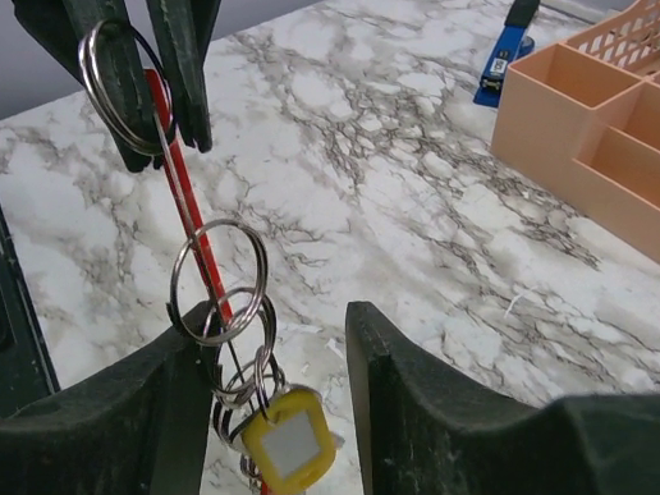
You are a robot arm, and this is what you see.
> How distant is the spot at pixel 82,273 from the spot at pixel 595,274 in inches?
16.1
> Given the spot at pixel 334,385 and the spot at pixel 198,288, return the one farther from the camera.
spot at pixel 198,288
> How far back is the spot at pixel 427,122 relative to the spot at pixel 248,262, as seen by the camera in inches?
4.4
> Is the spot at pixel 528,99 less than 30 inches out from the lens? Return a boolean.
true
